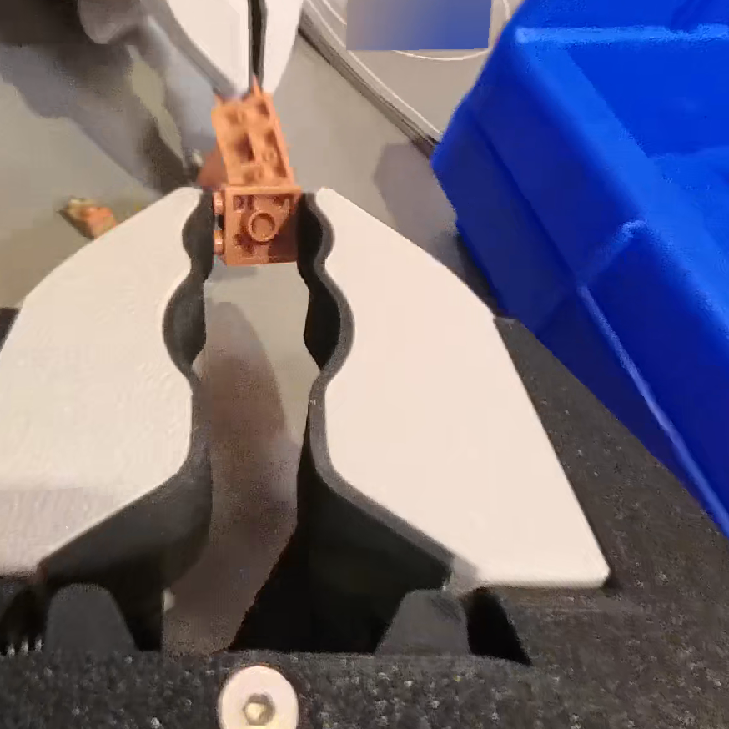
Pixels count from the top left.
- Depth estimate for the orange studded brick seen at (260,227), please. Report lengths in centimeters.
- 13.3 centimeters
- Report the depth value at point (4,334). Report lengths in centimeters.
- 8.4 centimeters
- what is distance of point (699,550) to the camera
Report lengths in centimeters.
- 7.7 centimeters
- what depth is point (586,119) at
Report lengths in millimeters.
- 161 millimeters
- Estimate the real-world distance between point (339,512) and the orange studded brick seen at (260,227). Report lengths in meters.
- 0.075 meters
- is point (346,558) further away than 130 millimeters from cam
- no
